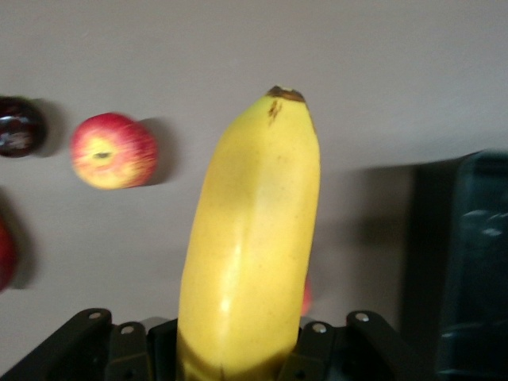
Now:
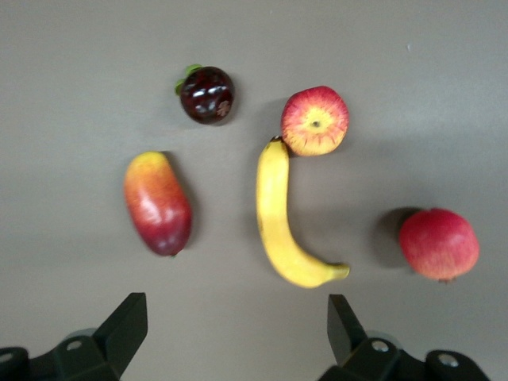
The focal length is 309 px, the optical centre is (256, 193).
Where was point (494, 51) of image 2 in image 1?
[331, 62]
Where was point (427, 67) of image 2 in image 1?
[257, 82]
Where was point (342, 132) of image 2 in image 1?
[131, 162]
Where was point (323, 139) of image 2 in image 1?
[109, 171]
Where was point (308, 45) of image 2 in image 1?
[126, 67]
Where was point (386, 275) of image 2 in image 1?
hidden
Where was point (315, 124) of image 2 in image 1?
[100, 155]
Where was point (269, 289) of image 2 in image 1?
hidden
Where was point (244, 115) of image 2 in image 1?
[68, 145]
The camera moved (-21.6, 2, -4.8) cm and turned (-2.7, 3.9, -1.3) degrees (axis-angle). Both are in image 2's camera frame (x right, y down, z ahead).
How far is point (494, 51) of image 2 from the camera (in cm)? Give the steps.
Match in image 1: (331, 62)
Lens distortion: small
Corrected for the turn = (331, 62) rotated by (2.7, -3.9, 1.3) degrees = (314, 48)
Disparity in x = 314 - 494 = -180 px
Pixels from centre = 314 - 256 = 58 px
Depth = (focal length * move right - pixels from centre * move ahead) / disparity = (309 * (-21.6) - 58 * (-4.8)) / (-180) = (-6674.4 - (-278.4)) / (-180) = -6396 / (-180) = 35.5 cm
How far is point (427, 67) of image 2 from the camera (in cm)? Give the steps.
Match in image 1: (257, 82)
Lens distortion: small
Corrected for the turn = (257, 82) rotated by (2.7, -3.9, 1.3) degrees = (239, 65)
Disparity in x = 239 - 427 = -188 px
Pixels from centre = 239 - 256 = -17 px
Depth = (focal length * move right - pixels from centre * move ahead) / disparity = (309 * (-21.6) - (-17) * (-4.8)) / (-188) = (-6674.4 - 81.6) / (-188) = -6756 / (-188) = 35.9 cm
